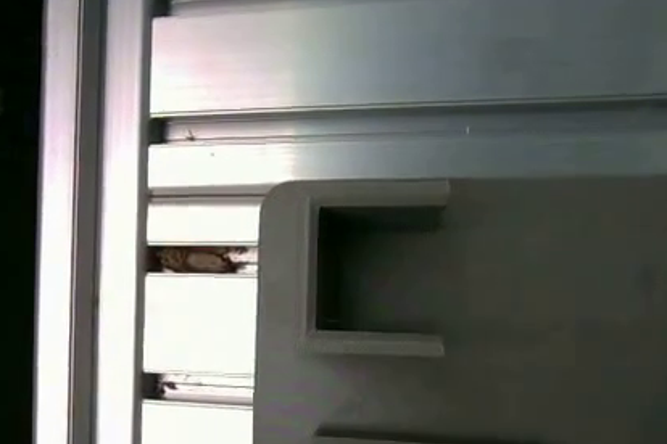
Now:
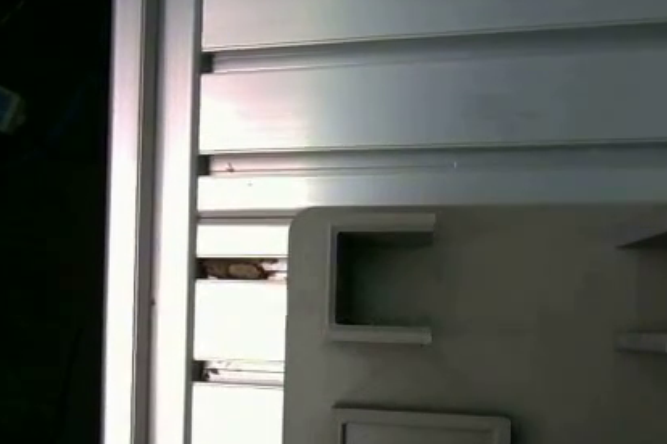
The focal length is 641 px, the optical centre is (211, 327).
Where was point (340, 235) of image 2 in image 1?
[324, 216]
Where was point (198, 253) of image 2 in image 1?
[150, 240]
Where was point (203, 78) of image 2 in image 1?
[156, 21]
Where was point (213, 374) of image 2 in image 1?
[169, 388]
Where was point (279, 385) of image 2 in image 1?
[248, 404]
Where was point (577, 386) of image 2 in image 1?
[625, 409]
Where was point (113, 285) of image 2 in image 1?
[46, 279]
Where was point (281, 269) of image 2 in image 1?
[251, 260]
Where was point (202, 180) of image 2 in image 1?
[153, 150]
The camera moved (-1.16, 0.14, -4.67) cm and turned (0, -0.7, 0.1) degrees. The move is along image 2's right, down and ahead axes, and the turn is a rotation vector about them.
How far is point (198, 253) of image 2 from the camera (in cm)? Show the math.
Same point in image 1: (150, 240)
Lens distortion: small
Corrected for the turn = (150, 240) rotated by (0, 0.7, -0.1) degrees = (158, 240)
Parallax in x = 158 - 198 = -40 px
Pixels from centre = 158 - 211 = -53 px
Depth = (focal length · move right - pixels from centre · move ahead) / parallax = (641 · (-1.16) - (-53) · (-4.67)) / (-40) = (-743.56 - 247.51) / (-40) = -991.07 / (-40) = 24.8 cm
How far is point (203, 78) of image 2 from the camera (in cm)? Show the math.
Same point in image 1: (156, 21)
Lens distortion: small
Corrected for the turn = (156, 21) rotated by (0, 0.7, -0.1) degrees = (163, 21)
Parallax in y = 21 - 78 = -57 px
Pixels from centre = 21 - 327 = -306 px
Depth = (focal length · move down - pixels from centre · move ahead) / parallax = (641 · 0.14 - (-306) · (-4.67)) / (-57) = (89.74 - 1429.02) / (-57) = -1339.28 / (-57) = 23.5 cm
